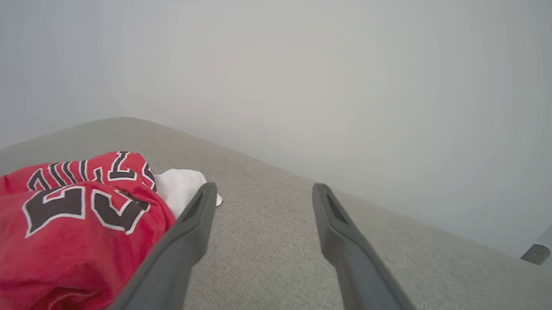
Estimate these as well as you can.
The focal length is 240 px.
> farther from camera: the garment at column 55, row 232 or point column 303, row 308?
Point column 303, row 308, I'd say.
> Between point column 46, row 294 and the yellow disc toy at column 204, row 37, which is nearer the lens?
I can't find the yellow disc toy in this picture.
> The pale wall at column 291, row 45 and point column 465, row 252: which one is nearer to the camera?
That's point column 465, row 252.
